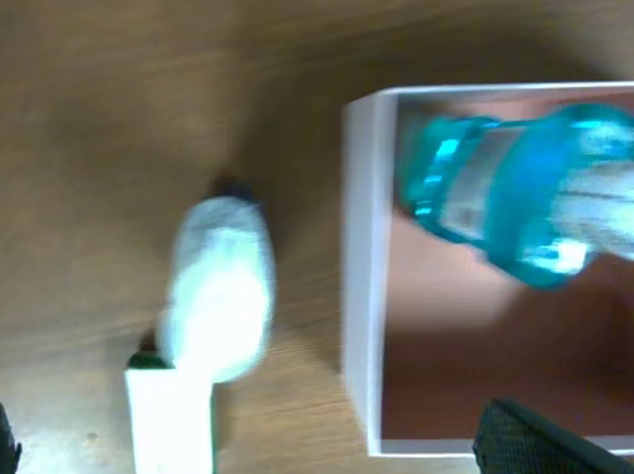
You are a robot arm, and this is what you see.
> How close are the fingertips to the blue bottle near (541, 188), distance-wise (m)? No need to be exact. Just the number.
0.16
